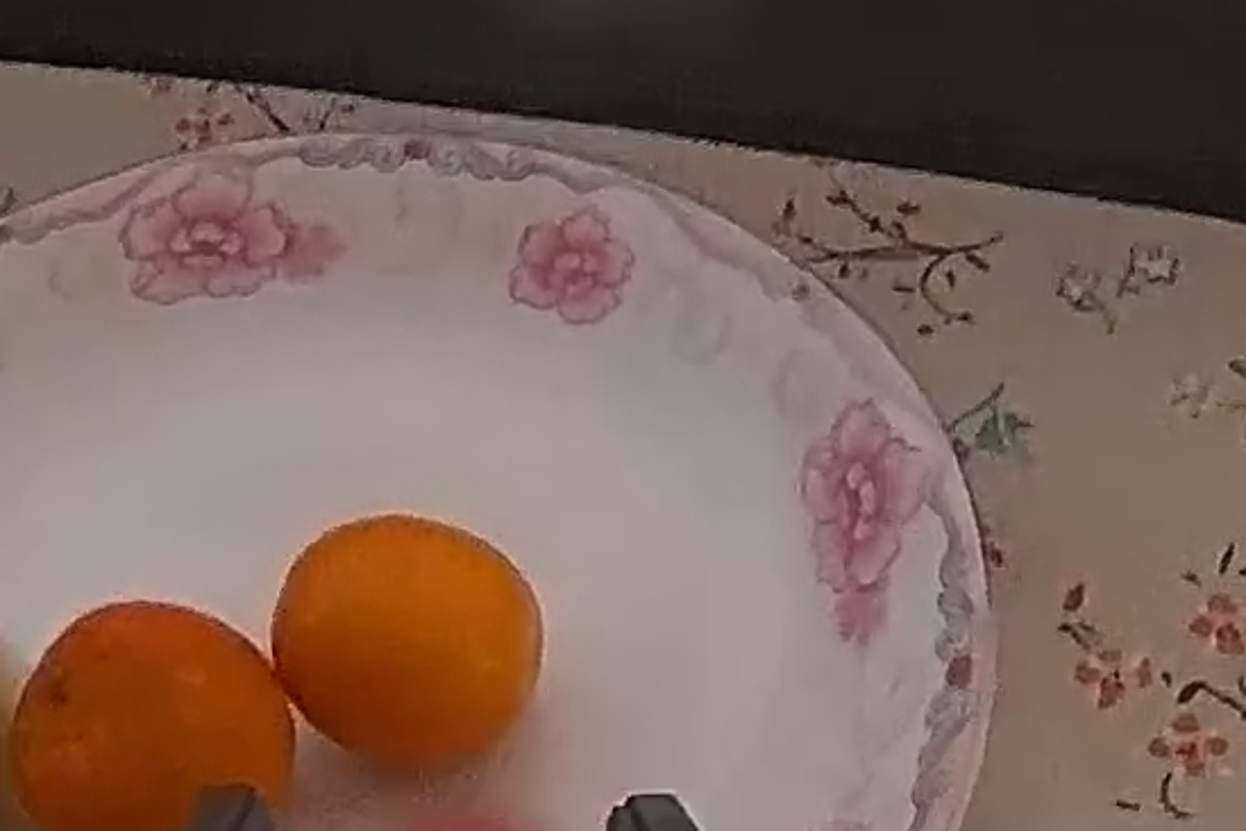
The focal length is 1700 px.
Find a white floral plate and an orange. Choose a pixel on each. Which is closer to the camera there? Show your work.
White floral plate: at (191, 364), depth ≈ 27.5 cm
Orange: at (407, 630), depth ≈ 20.7 cm
Depths: 20.7 < 27.5
Closer: orange
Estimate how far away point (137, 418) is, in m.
0.270
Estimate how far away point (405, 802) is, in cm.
21.9
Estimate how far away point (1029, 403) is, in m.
0.264
